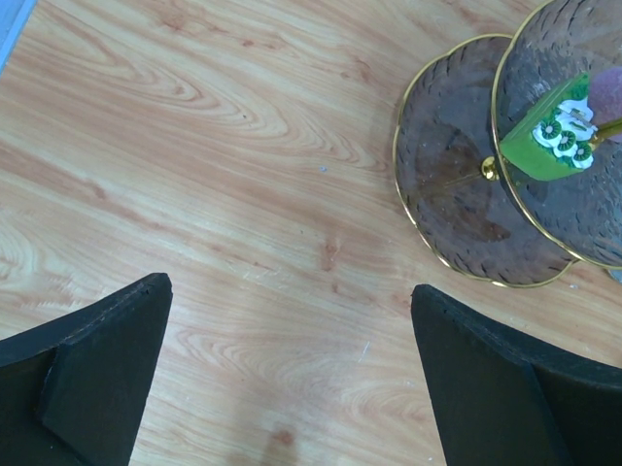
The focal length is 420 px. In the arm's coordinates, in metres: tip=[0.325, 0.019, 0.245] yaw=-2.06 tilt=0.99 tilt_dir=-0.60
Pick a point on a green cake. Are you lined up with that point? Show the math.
Green cake: at (548, 141)
Going straight down, the gripper lands at: (247, 284)
Offset right in the picture ≈ 0.177 m
Offset up in the picture ≈ 0.095 m
Picture right, in the arm's axes = (cos(yaw), sin(yaw)) = (cos(-2.06), sin(-2.06)) = (-0.470, -0.883)
Picture up, in the arm's axes = (-sin(yaw), cos(yaw)) = (0.883, -0.470)
Move = offset right × picture right + offset up × picture up = 0.177 × (-0.470, -0.883) + 0.095 × (0.883, -0.470) = (0.001, -0.201) m
Target = tip + move = (0.325, 0.019) + (0.001, -0.201) = (0.326, -0.182) m
Length of the move = √(0.001² + (-0.201)²) = 0.201 m
Lined up (within 0.02 m)? 0.201 ≥ 0.02, so no
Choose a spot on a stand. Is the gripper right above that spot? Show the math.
Stand: at (457, 223)
Going straight down, the gripper lands at: (247, 284)
Offset right in the picture ≈ 0.193 m
Offset up in the picture ≈ 0.061 m
Picture right, in the arm's axes = (cos(yaw), sin(yaw)) = (cos(-2.06), sin(-2.06)) = (-0.470, -0.883)
Picture up, in the arm's axes = (-sin(yaw), cos(yaw)) = (0.883, -0.470)
Move = offset right × picture right + offset up × picture up = 0.193 × (-0.470, -0.883) + 0.061 × (0.883, -0.470) = (-0.037, -0.199) m
Target = tip + move = (0.325, 0.019) + (-0.037, -0.199) = (0.288, -0.180) m
Length of the move = √((-0.037)² + (-0.199)²) = 0.202 m
Lined up (within 0.02 m)? 0.202 ≥ 0.02, so no
